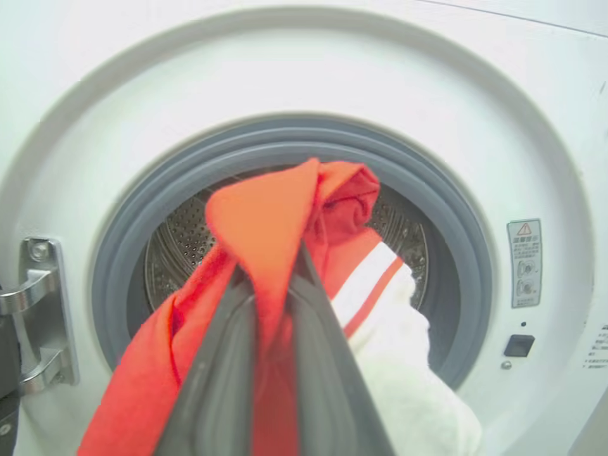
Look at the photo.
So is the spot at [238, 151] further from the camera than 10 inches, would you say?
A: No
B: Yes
A
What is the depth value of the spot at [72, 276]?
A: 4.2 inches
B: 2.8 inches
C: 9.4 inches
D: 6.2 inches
C
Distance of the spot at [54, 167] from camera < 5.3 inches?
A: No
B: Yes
A
